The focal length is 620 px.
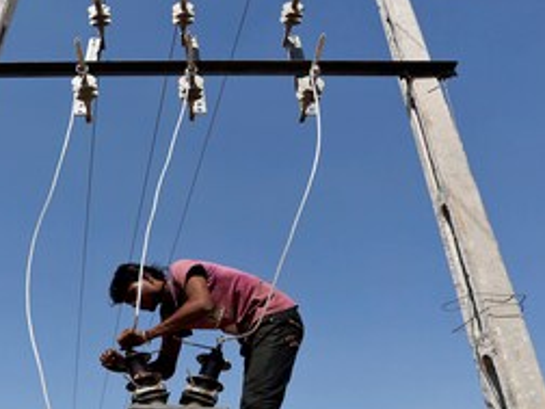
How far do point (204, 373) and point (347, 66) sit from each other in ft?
7.20

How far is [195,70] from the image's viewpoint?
154 inches

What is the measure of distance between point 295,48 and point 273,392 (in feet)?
8.18

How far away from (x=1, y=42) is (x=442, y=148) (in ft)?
9.52

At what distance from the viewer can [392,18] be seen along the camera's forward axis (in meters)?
4.55

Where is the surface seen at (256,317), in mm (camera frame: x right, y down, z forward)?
(-99, 596, 3263)

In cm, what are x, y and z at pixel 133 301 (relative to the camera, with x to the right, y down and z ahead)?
(-78, 54, 334)

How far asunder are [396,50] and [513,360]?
86.4 inches

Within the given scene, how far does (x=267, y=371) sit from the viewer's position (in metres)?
3.09

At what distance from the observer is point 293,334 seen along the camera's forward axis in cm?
326

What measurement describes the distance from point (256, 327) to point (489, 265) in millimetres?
1227

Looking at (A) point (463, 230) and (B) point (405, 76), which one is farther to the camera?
(B) point (405, 76)

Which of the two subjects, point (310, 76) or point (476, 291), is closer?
point (476, 291)

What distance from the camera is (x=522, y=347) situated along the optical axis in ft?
10.3

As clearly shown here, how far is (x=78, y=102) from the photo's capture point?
3.78 m

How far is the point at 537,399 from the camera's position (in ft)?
9.80

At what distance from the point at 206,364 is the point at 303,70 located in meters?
2.02

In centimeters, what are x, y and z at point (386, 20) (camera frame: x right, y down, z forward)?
(73, -125, 463)

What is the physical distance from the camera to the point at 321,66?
414 centimetres

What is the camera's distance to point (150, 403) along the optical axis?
2772mm
